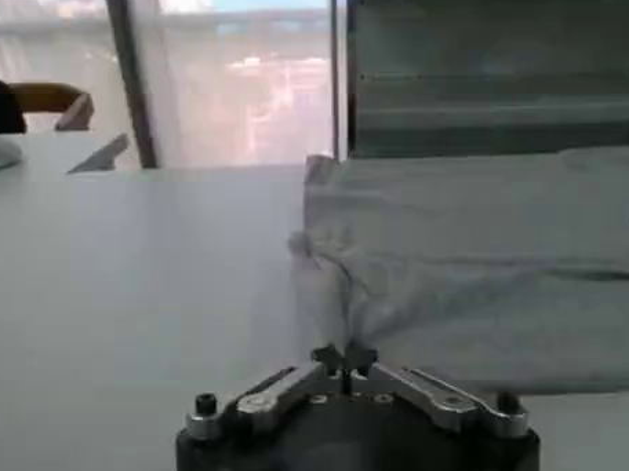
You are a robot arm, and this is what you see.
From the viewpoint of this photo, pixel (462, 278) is 28 cm away.
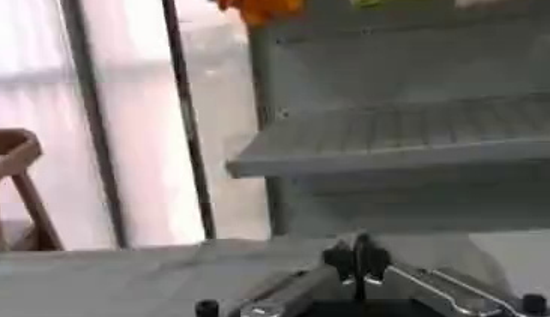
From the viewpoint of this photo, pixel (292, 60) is 135 cm away.
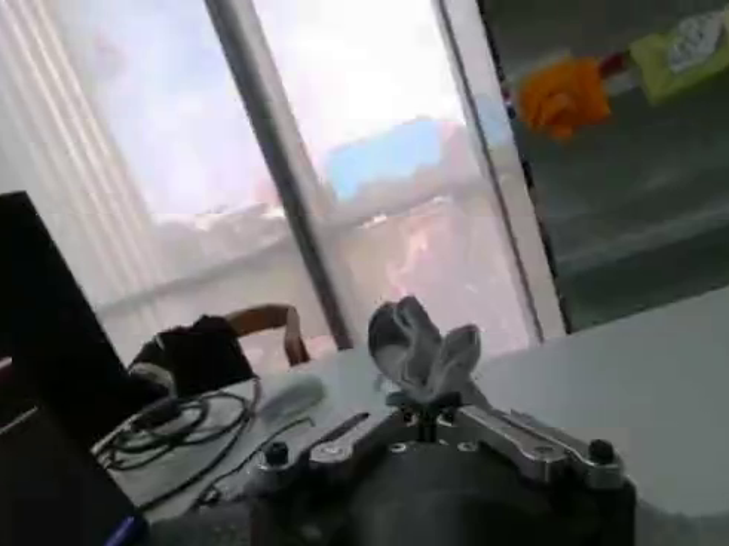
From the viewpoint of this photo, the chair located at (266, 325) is 175 cm away.
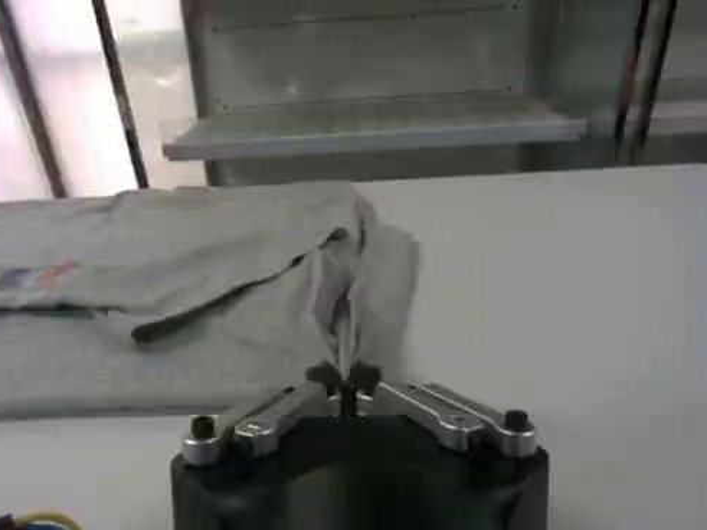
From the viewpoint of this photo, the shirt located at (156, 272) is 34 cm away.
